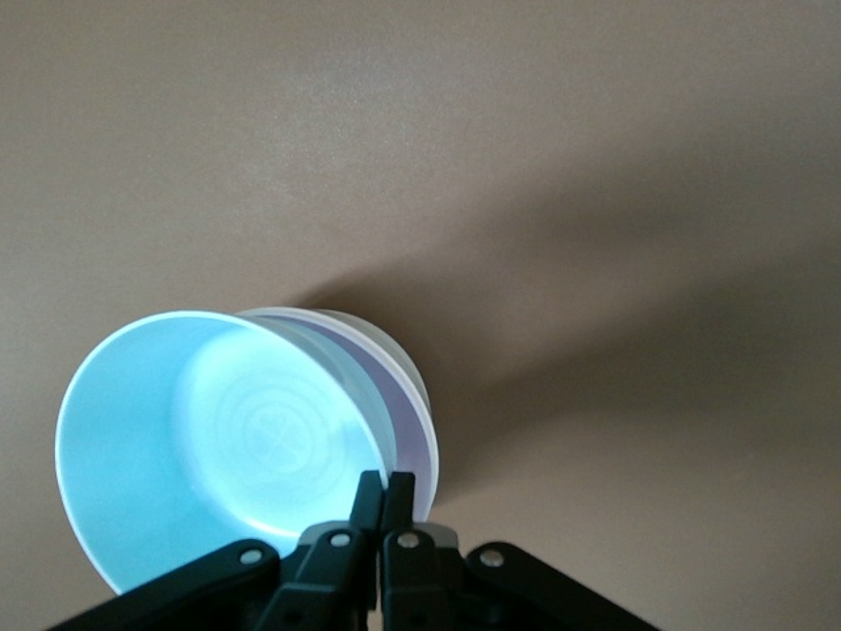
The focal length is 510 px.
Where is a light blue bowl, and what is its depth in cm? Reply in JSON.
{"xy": [214, 430], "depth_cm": 19.6}
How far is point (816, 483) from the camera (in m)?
0.222
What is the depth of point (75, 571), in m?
0.307
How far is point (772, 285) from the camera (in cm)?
20.4
